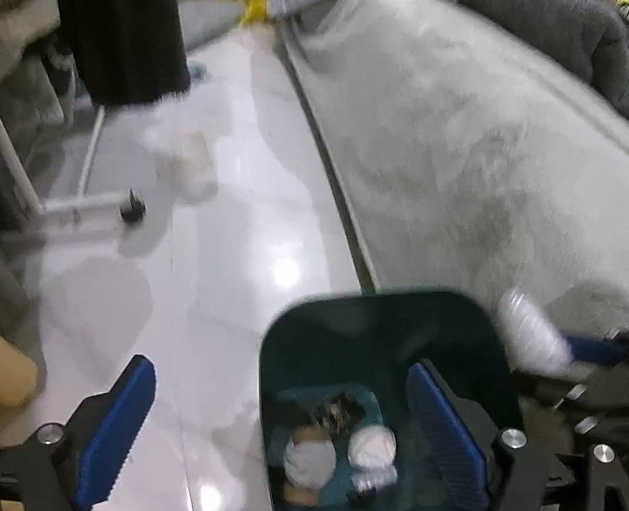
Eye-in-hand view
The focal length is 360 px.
Estimate how far from the lens the surface at (70, 22) is.
10.8 inches
Give a pixel on a dark teal trash bin, and its distance along the optical axis in inches. It may not be in the frame, in which case answer 'absent'.
(377, 310), 12.7 inches
